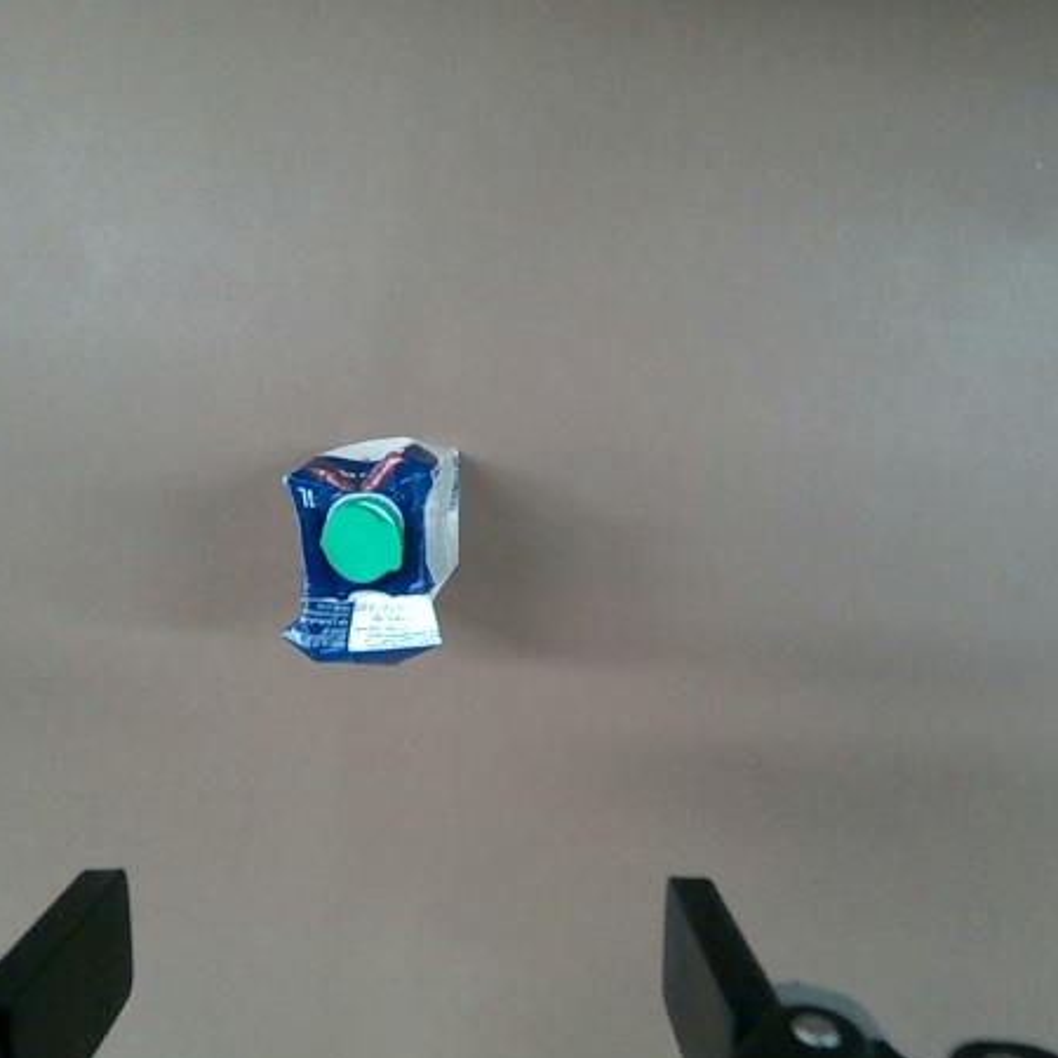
**Not the length, the width: how wide is the green cap, in cm? Answer in JSON.**
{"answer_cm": 3.2}

**Report the depth value at the green cap. [cm] Answer in JSON.**
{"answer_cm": 34.6}

